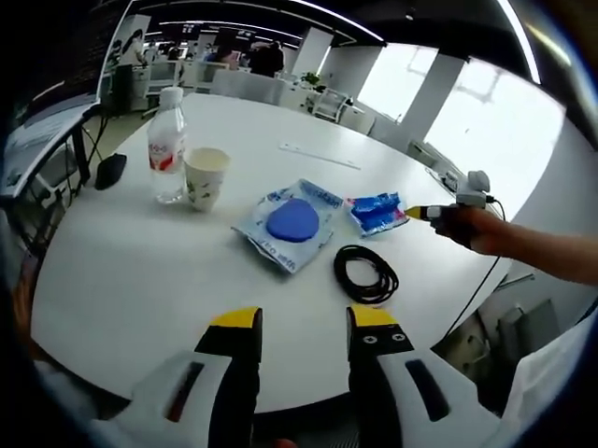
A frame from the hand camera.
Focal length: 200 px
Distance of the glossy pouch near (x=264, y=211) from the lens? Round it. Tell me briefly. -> Seen from the camera, the glossy pouch near (x=264, y=211) lies at a depth of 31 centimeters.
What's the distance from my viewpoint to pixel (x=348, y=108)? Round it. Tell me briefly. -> The depth of pixel (x=348, y=108) is 298 centimeters.
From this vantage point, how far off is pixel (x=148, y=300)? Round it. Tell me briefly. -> Pixel (x=148, y=300) is at a depth of 15 centimeters.
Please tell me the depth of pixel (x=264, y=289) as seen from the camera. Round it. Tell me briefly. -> From the lens, pixel (x=264, y=289) is about 23 centimeters away.
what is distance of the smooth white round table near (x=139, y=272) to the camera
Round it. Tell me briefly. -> The range from the camera to the smooth white round table near (x=139, y=272) is 17 centimeters.
